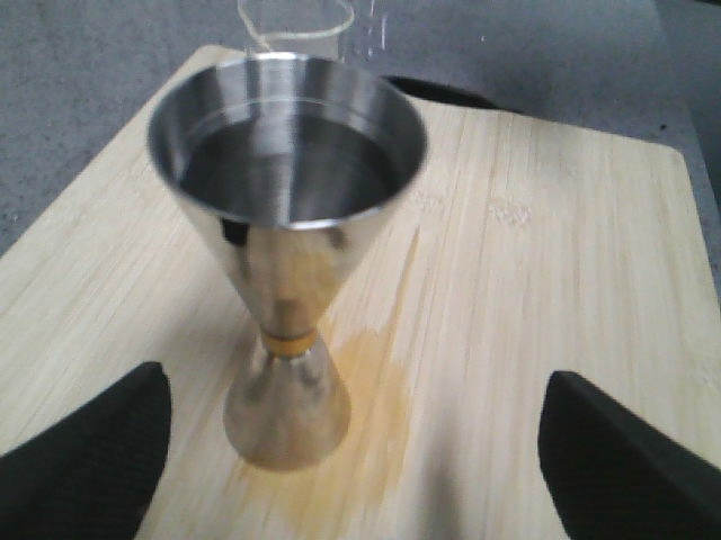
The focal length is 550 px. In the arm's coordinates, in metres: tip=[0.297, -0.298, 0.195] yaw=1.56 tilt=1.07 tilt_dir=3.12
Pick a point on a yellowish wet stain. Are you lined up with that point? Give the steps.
Yellowish wet stain: pixel (372, 384)
Where the gripper would land, going straight down: (344, 502)
Error right in the image ≈ 0.009 m
Error up in the image ≈ 0.039 m
Image right, in the arm's axes = (cos(yaw), sin(yaw)) = (cos(1.56), sin(1.56)) = (0.011, 1.000)
Image up, in the arm's axes = (-sin(yaw), cos(yaw)) = (-1.000, 0.011)
Move = error right · image right + error up · image up = 0.009 · (0.011, 1.000) + 0.039 · (-1.000, 0.011) = (-0.039, 0.009) m
New position = tip + move = (0.297, -0.298) + (-0.039, 0.009) = (0.258, -0.289) m
Distance to move = √((-0.039)² + 0.009²) = 0.040 m
Lined up (within 0.02 m)? 0.040 ≥ 0.02, so no
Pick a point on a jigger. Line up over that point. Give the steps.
Jigger: pixel (287, 282)
Where the gripper would land, going straight down: (344, 502)
Error right in the image ≈ -0.015 m
Error up in the image ≈ 0.010 m
Image right, in the arm's axes = (cos(yaw), sin(yaw)) = (cos(1.56), sin(1.56)) = (0.011, 1.000)
Image up, in the arm's axes = (-sin(yaw), cos(yaw)) = (-1.000, 0.011)
Move = error right · image right + error up · image up = -0.015 · (0.011, 1.000) + 0.010 · (-1.000, 0.011) = (-0.010, -0.015) m
New position = tip + move = (0.297, -0.298) + (-0.010, -0.015) = (0.287, -0.313) m
Distance to move = √((-0.010)² + (-0.015)²) = 0.018 m
Lined up already (within 0.02 m)? 0.018 < 0.02, so yes
